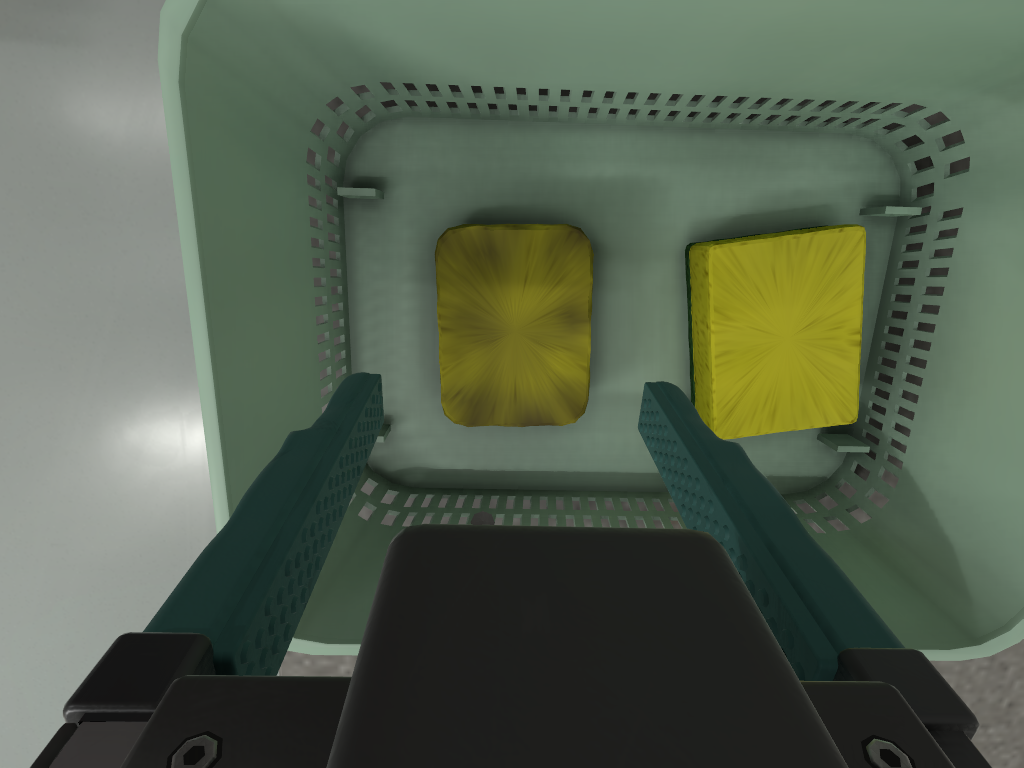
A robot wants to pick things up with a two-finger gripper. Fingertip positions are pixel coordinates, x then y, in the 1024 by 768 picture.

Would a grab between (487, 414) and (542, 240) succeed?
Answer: No

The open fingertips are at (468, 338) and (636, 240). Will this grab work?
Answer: No

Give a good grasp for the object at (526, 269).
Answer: [[420, 323], [607, 323]]

